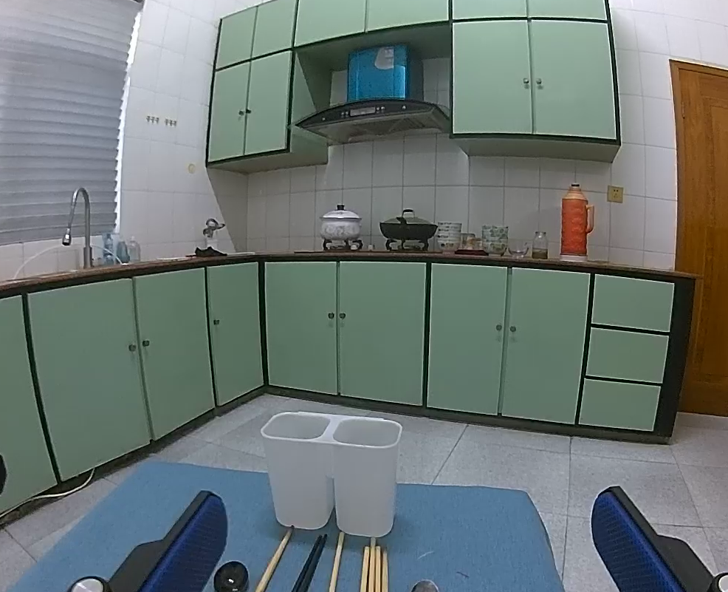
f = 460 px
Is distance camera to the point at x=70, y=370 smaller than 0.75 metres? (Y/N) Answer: N
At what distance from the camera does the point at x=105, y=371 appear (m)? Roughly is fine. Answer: 1.5 metres
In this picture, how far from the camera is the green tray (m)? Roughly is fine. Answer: not in this picture
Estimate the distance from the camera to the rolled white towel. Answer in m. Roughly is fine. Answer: no rolled white towel in view
